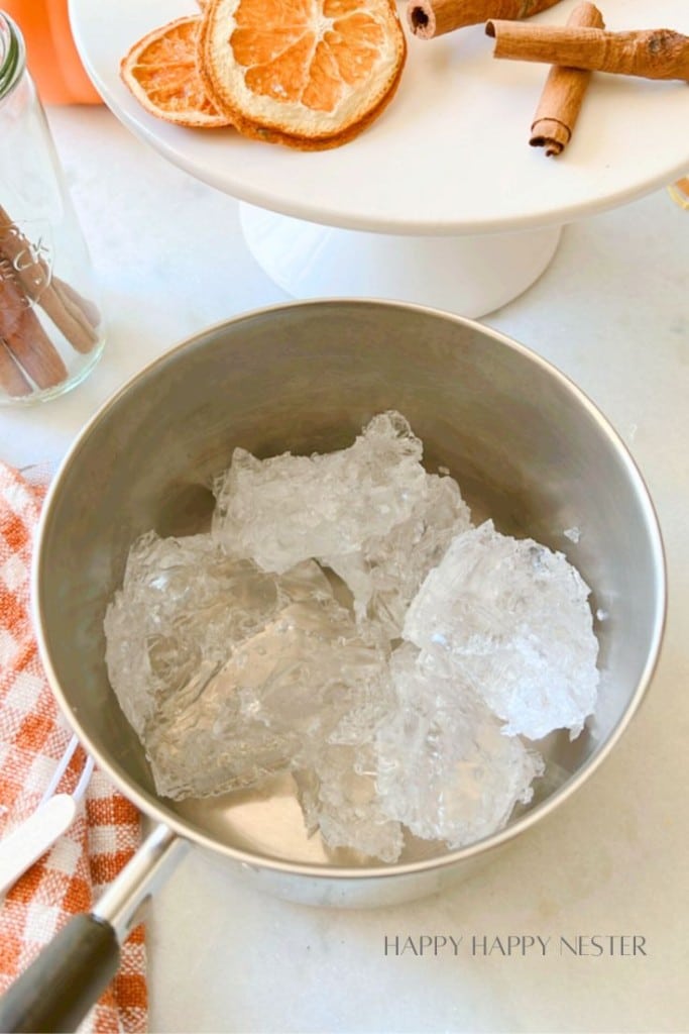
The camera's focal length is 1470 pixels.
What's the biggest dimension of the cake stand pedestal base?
4.5 inches
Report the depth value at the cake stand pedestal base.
22.4 inches
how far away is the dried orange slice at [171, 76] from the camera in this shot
19.7 inches
